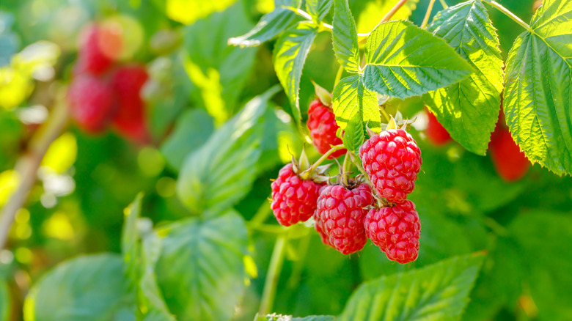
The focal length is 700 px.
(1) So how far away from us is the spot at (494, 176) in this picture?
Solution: 33.5 cm.
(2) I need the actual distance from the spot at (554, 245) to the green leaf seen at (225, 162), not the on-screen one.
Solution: They're about 16.1 cm apart.
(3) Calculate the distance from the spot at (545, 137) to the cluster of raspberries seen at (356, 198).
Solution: They're about 6.4 cm apart.
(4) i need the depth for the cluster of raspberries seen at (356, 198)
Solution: I'd say 23.4 cm.
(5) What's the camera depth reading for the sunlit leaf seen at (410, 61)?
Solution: I'd estimate 21.5 cm.
